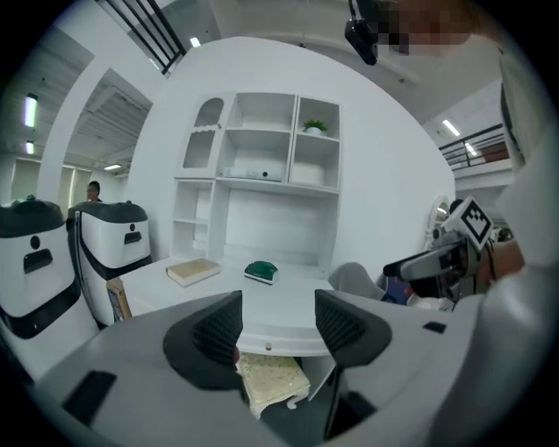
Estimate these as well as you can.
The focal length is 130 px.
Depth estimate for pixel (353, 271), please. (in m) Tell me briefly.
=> Somewhere near 0.884 metres.
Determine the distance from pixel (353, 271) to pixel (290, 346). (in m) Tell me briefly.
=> Estimated: 0.740 metres.
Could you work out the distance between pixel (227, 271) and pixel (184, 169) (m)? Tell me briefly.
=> About 0.674 metres.
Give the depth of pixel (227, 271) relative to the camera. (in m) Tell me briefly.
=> 0.698 metres or so.
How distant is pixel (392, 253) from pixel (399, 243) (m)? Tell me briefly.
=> Roughly 0.120 metres.
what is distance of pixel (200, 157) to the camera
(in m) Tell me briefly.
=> Roughly 0.691 metres.
